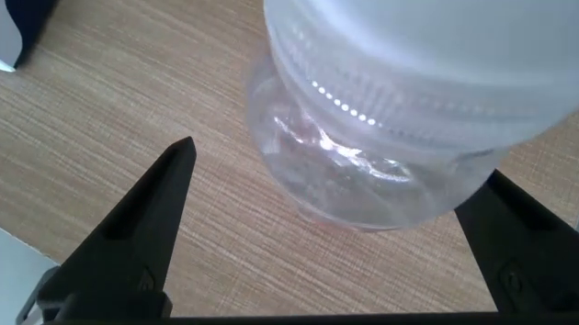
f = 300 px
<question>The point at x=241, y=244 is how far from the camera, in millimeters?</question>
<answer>209</answer>
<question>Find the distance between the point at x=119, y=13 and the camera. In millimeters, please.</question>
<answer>251</answer>
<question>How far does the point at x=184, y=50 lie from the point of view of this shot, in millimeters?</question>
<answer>241</answer>
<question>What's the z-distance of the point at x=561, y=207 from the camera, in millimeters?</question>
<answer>212</answer>
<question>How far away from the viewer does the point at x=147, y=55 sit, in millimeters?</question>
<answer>241</answer>
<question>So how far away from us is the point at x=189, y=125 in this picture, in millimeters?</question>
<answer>227</answer>
